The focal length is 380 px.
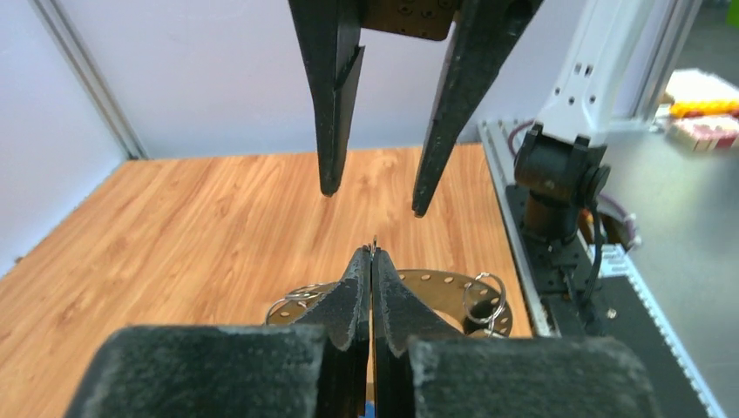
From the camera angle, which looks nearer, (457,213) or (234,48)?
(457,213)

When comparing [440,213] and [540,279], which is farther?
[440,213]

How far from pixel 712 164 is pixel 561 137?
0.375m

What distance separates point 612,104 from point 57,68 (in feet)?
2.799

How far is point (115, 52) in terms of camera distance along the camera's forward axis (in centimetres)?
68.7

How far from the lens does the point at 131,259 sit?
1.751 feet

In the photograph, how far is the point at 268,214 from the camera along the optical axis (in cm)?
58.2

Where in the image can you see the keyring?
(468, 301)

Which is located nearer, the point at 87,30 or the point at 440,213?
the point at 440,213

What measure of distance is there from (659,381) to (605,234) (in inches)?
8.26

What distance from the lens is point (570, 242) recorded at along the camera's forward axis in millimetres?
465

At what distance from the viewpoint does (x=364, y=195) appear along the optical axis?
59.4 centimetres

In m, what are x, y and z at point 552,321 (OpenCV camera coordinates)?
(0.188, 0.116, 0.398)

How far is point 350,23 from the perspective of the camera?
0.131 m

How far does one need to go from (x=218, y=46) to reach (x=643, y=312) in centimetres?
74.9

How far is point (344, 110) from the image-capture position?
141 mm

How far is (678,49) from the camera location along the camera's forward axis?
2.004 feet

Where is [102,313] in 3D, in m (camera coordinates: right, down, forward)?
(-0.342, 0.126, 0.465)
